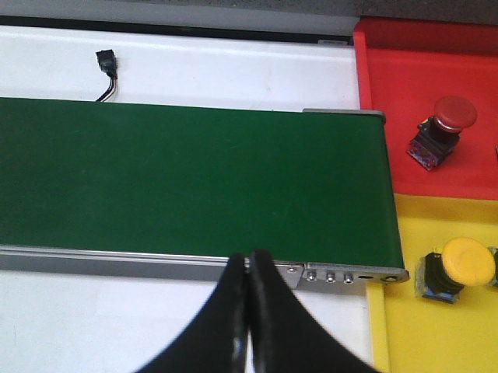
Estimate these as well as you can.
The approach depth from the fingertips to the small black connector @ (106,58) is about 40.1 cm.
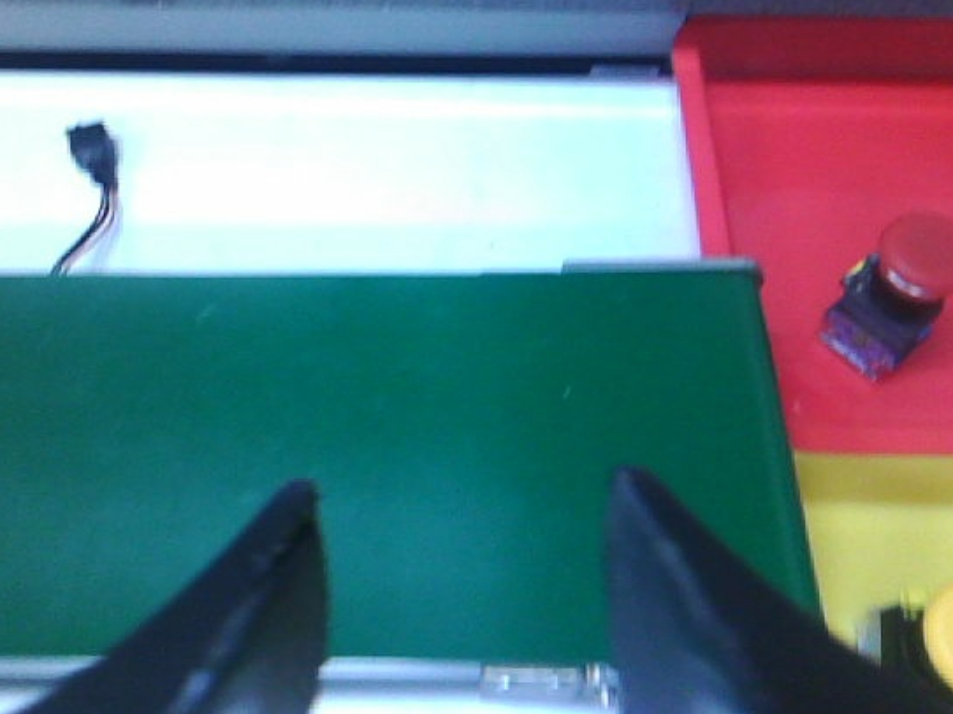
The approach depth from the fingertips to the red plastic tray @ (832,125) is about 37.3 cm.
